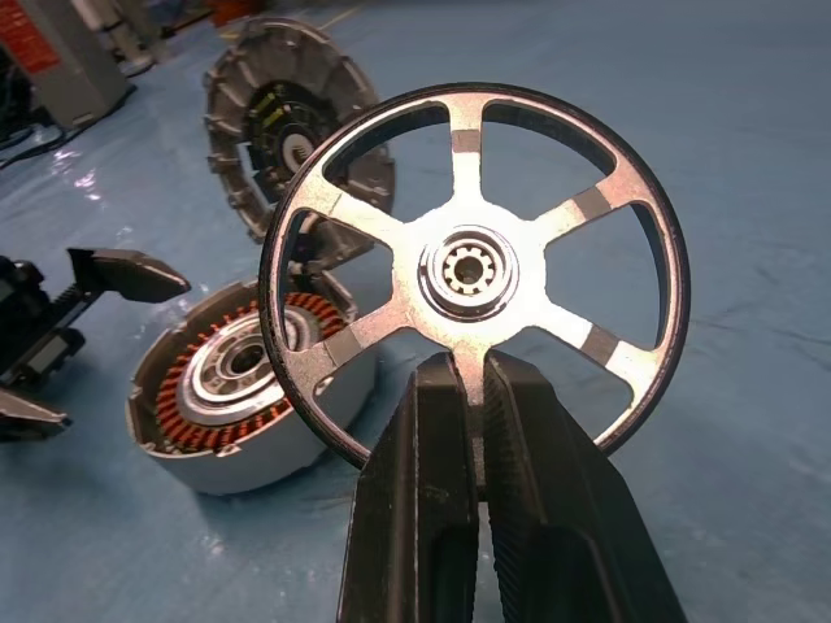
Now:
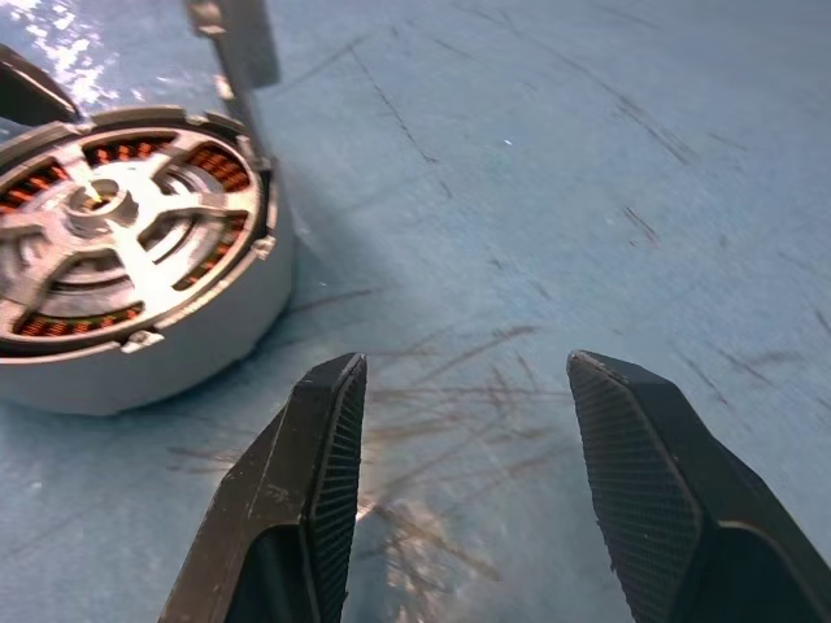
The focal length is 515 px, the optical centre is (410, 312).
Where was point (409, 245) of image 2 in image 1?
hidden
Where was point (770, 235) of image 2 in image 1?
[713, 224]
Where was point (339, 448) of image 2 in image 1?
on the gripper
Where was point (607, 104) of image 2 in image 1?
[563, 171]
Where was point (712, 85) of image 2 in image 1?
[642, 130]
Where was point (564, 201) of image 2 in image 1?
hidden
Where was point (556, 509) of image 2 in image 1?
hidden
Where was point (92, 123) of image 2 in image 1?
[204, 298]
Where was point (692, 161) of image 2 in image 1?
hidden
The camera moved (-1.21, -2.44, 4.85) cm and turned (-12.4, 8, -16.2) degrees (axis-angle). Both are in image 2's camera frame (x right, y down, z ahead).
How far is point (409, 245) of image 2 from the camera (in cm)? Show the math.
In image 1: hidden, so can't triangulate
Depth by eye ≈ 16.7 cm
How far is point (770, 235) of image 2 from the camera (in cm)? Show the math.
In image 1: (713, 224)
Lens distortion: small
Without the rotation = (713, 224) rotated by (12.4, -8, 16.2) degrees = (661, 194)
Parallax in x = 661 − 770 = -109 px
Pixels from centre = 661 − 410 = 251 px
Depth = (focal length × move right − pixels from centre × move ahead) ÷ parallax = (515 × (-1.21) − 251 × 4.85) ÷ (-109) = (-623.15 − 1217.35) ÷ (-109) = -1840.5 ÷ (-109) = 16.9 cm
